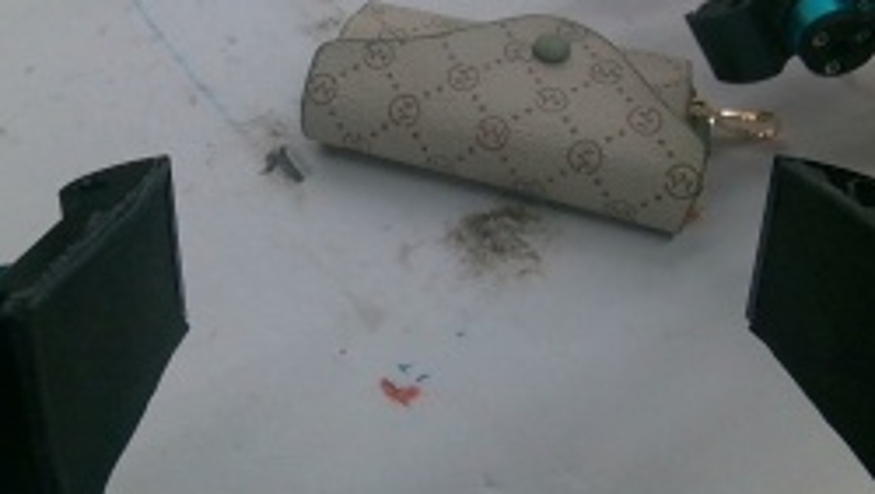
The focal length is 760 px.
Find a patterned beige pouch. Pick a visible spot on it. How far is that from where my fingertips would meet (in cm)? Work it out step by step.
Where the fingertips would meet: at (464, 243), depth ≈ 11.4 cm
Patterned beige pouch: at (509, 103), depth ≈ 20.1 cm
Ahead = object depth − fingertip depth = 20.1 − 11.4 = 8.7 cm
Right of the fingertips ≈ 1.9 cm
Down from the fingertips ≈ -3.1 cm
Total distance = √(ahead² + right² + down²) = √(8.7² + 1.9² + (-3.1)²) = 9.4 cm
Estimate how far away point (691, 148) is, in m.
0.189
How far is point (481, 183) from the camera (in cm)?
21.9
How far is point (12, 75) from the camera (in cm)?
25.3
